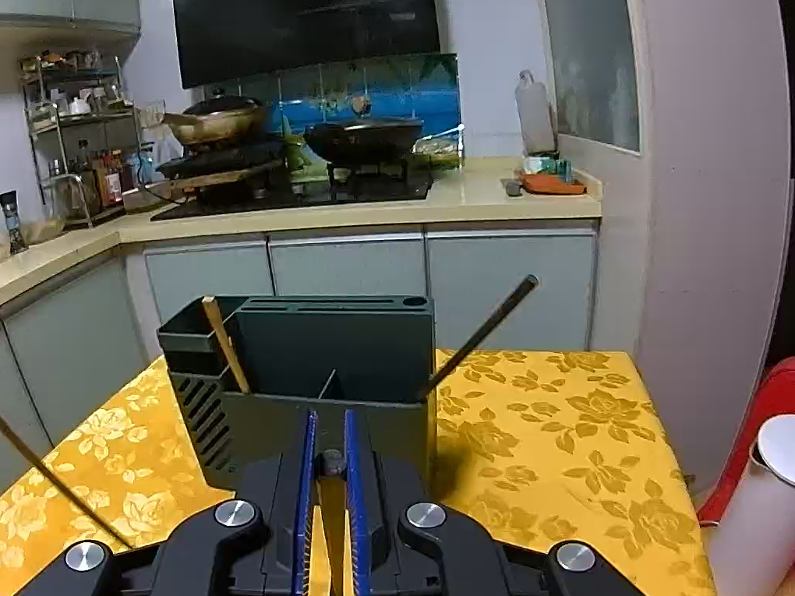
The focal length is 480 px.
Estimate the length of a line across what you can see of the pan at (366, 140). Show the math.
Physical span: about 28.3 cm
Opposite edges: (311, 148), (420, 135)
Span in pixels = sqrt((420 - 311)^2 + (148 - 135)^2) = 110 px
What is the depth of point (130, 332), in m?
1.269
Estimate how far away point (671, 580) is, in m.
0.235
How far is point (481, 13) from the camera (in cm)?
123.3
